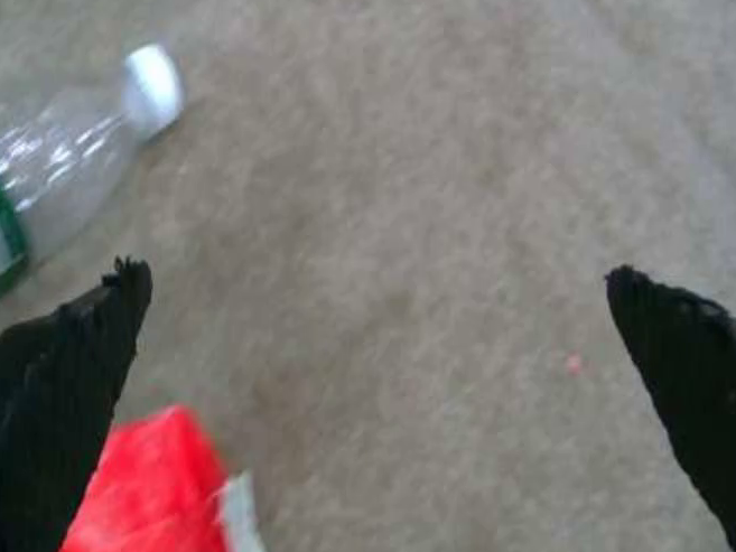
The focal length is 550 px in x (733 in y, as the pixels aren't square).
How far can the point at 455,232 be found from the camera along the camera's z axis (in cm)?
33.7

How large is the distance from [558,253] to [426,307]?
0.339ft

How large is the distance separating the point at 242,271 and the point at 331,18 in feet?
0.527

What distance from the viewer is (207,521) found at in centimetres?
19.1

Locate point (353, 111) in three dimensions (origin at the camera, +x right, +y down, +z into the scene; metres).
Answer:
(-0.010, -0.078, 0.345)

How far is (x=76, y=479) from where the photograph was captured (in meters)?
0.087

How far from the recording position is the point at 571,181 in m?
0.385

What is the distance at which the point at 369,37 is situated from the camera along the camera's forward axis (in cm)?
37.3

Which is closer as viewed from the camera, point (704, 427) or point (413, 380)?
point (704, 427)

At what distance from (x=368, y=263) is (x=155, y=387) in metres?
0.124

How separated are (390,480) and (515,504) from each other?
0.069 m

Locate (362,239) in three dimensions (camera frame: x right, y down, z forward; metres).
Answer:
(-0.004, -0.016, 0.313)

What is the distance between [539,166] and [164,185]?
0.806 feet

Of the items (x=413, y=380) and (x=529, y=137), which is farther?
(x=529, y=137)

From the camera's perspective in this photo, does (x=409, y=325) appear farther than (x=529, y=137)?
No

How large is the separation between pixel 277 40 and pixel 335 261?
0.123 meters

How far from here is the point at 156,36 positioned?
1.044 ft

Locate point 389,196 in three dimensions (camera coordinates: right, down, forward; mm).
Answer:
(12, -36, 330)

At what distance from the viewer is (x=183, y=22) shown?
32.8 centimetres

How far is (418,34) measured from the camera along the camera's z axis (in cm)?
39.0

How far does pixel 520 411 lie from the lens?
306 mm

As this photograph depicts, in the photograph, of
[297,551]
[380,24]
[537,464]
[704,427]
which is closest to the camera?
[704,427]

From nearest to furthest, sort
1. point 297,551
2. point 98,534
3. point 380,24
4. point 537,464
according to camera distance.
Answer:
point 98,534, point 297,551, point 537,464, point 380,24
